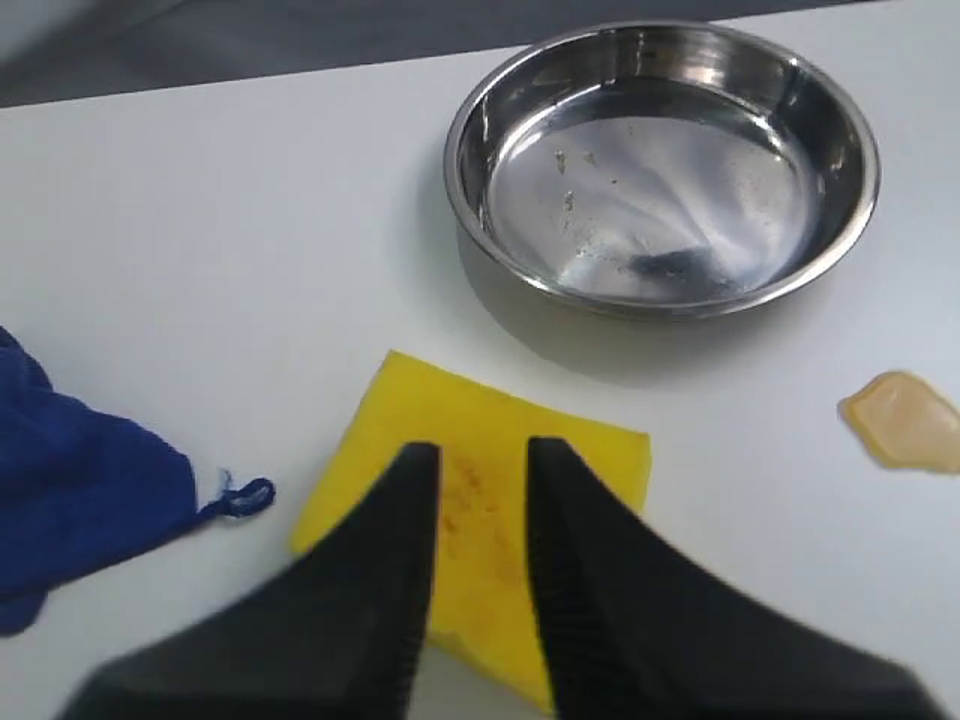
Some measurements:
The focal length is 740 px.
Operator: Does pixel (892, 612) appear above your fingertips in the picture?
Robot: No.
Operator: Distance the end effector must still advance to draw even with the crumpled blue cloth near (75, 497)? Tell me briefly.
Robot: 21.8 cm or so.
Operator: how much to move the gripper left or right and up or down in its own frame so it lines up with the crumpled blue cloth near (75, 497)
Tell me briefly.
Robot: Move 20.3 cm to the left and 13.9 cm down.
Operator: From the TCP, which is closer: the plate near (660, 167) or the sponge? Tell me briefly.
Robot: I'd say the sponge.
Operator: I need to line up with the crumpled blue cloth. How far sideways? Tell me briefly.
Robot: Just about 20.3 cm to the left.
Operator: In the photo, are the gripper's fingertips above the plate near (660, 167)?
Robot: No.
